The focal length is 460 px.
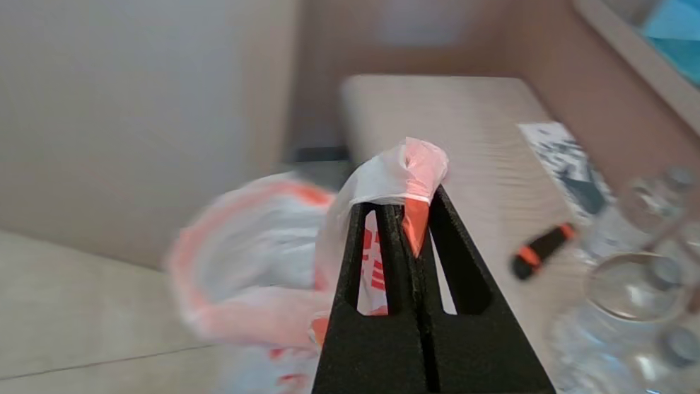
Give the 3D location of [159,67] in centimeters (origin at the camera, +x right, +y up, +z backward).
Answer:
(-27.0, 18.3, -64.1)

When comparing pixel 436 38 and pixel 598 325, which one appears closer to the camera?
pixel 598 325

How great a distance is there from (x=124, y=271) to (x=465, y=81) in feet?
2.666

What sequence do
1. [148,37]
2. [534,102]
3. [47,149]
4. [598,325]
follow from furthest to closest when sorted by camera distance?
[534,102] > [47,149] > [148,37] > [598,325]

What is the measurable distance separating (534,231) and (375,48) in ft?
1.814

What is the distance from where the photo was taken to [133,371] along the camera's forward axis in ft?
2.808

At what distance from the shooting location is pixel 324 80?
108.2 cm

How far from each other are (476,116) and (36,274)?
3.040 ft

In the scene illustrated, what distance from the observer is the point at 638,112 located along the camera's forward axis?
0.705 metres

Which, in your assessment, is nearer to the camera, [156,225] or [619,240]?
[619,240]

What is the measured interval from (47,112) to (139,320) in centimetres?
44.6

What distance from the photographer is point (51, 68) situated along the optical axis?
634mm

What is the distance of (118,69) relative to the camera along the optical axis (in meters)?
0.640

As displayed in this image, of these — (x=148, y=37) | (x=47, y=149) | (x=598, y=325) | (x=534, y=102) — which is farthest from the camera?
(x=534, y=102)

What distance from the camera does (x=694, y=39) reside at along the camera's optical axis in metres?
0.657

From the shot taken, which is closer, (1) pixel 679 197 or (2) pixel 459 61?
(1) pixel 679 197

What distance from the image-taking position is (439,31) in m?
0.928

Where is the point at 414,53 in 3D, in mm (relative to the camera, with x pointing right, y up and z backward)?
(140, 316, -990)

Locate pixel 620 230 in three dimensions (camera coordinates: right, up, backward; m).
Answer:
(0.368, -0.046, -0.605)

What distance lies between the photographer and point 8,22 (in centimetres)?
59.6

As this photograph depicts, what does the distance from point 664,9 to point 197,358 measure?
1.032 m

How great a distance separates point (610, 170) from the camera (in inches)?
30.00

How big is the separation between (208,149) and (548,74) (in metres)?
0.653
